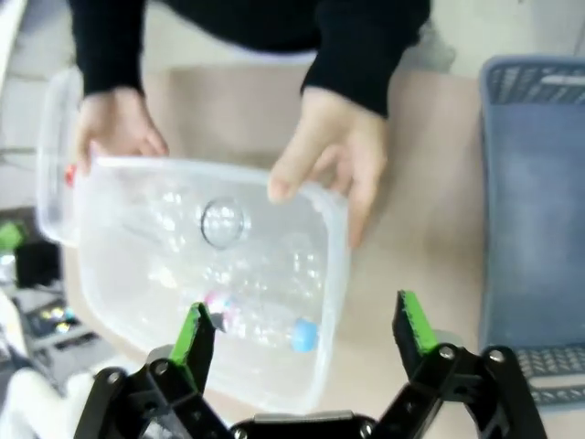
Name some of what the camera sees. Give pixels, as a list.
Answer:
- pink label [221, 310]

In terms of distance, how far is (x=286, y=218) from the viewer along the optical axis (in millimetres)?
414

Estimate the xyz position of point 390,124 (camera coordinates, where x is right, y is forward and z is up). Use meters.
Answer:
(0.112, 0.359, 0.116)

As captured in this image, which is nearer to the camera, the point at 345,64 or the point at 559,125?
the point at 345,64

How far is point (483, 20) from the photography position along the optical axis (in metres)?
0.98

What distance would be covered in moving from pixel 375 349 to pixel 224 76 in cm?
43.2

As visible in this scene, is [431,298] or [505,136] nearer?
[505,136]

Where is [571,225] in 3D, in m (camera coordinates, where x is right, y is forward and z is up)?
(0.313, 0.279, 0.001)

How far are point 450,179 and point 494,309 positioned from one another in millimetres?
160

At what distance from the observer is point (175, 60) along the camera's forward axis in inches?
66.57

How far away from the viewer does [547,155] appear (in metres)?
0.28

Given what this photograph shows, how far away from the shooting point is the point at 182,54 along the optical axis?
65.34 inches

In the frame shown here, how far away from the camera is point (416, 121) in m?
0.35

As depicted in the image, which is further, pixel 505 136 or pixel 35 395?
pixel 35 395

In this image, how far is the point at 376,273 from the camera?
1.271ft

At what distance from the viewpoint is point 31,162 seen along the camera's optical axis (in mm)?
2066

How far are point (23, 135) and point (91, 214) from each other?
2.57 m

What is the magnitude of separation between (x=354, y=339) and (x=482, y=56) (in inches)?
47.14
